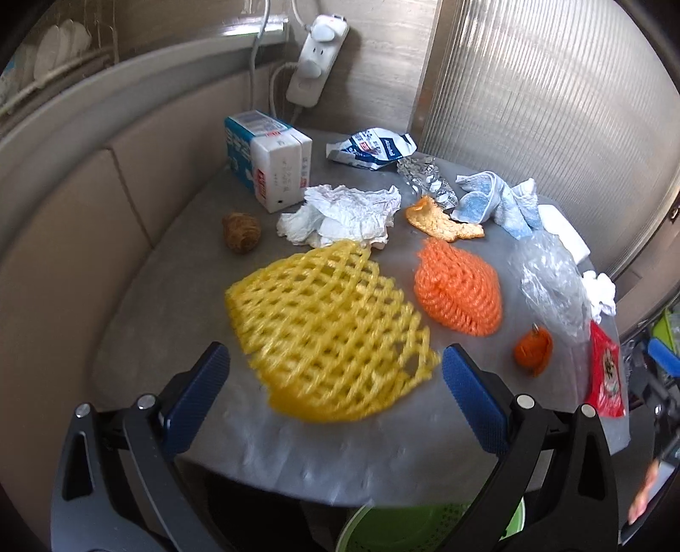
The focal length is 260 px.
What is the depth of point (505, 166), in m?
0.388
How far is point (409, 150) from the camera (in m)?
0.255
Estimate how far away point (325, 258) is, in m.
0.140
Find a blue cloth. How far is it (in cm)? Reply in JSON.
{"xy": [493, 202], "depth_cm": 21.6}
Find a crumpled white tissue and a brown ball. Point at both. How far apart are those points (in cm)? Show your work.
Crumpled white tissue: pixel (340, 215), depth ≈ 17.8 cm
Brown ball: pixel (241, 232), depth ≈ 17.7 cm
Offset across the image ≈ 7.1 cm
Depth offset = 17.8 - 17.7 = 0.1 cm
Total distance = √(offset across the image² + depth offset²) = √(7.1² + 0.1²) = 7.1 cm
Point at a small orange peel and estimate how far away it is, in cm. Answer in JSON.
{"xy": [534, 350], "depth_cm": 14.3}
